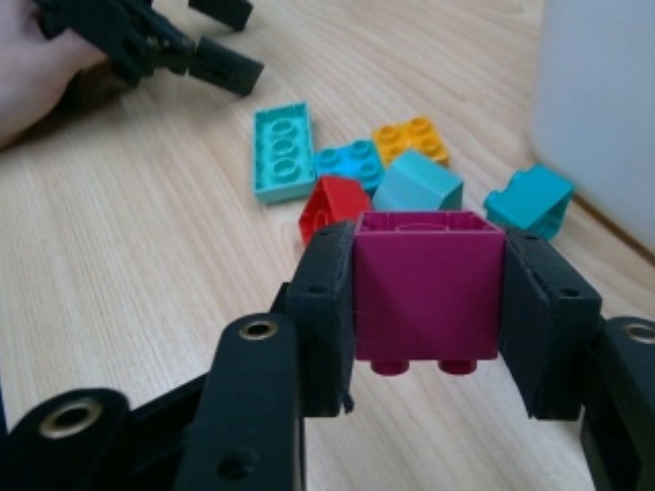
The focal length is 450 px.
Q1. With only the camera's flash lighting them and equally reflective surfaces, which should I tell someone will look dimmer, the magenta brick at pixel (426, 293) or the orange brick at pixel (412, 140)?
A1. the orange brick

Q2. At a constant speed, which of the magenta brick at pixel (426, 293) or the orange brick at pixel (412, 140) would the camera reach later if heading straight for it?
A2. the orange brick

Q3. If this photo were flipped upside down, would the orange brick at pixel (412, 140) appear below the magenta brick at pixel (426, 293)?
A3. yes

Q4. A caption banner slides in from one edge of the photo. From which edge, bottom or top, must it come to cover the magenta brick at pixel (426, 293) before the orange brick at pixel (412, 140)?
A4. bottom

